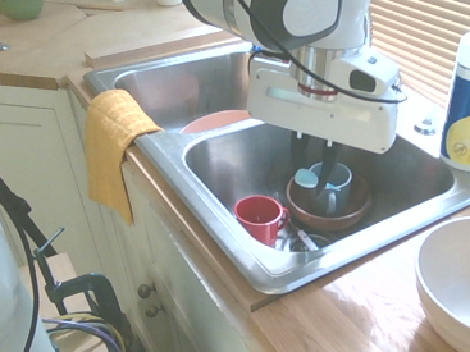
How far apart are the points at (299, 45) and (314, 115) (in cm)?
13.9
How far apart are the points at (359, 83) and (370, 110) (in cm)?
4.1
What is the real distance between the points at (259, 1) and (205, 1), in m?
0.088
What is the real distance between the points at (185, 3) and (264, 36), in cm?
13.7
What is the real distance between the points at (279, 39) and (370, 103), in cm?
14.7
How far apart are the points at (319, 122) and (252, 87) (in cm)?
9.9
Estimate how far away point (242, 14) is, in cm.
48.0
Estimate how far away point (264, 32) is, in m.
0.481
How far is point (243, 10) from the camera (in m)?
0.476
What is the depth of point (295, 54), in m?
0.581
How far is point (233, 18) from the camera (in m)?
0.495
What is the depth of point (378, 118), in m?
0.592
